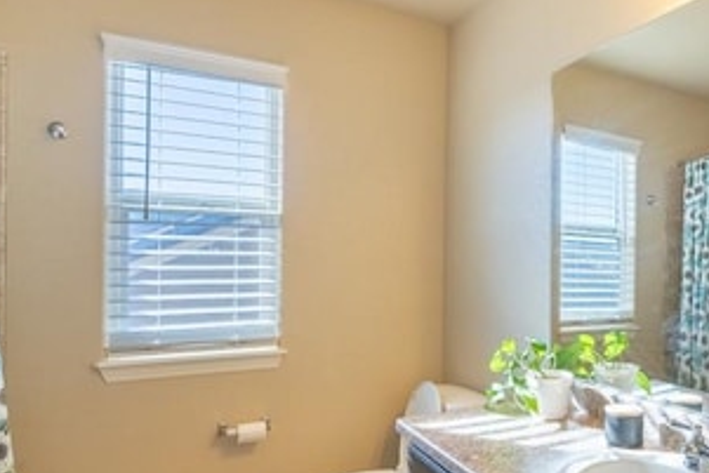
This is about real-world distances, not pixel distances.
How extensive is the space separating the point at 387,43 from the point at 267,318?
53.2 inches

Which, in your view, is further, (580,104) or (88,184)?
(88,184)

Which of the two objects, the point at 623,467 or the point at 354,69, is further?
the point at 354,69

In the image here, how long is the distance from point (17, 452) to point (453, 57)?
2.32m

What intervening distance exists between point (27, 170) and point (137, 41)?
1.94 ft

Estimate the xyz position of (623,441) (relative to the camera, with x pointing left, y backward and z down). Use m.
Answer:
(-0.69, -1.22, 0.53)

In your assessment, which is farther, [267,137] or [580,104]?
[267,137]

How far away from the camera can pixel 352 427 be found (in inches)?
97.5

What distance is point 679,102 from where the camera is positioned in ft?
4.47

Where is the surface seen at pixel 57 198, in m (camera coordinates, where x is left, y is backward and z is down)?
(0.96, -2.23, -0.12)

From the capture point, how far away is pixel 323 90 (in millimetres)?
2501

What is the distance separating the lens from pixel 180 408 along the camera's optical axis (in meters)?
2.29

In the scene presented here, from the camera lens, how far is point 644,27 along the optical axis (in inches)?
56.3

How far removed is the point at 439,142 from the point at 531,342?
1.22m

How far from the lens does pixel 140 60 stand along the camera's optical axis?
7.58 ft

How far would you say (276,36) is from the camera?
245 cm

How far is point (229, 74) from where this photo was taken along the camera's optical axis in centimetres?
239

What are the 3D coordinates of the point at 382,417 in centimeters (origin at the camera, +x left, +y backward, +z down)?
(-17, -251, 85)

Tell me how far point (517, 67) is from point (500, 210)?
57 centimetres

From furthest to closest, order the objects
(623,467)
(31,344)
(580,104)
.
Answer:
(31,344)
(580,104)
(623,467)

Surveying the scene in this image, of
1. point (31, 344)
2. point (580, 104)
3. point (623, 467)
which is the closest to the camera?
point (623, 467)

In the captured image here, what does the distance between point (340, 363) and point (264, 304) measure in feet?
1.37

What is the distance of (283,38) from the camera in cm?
246
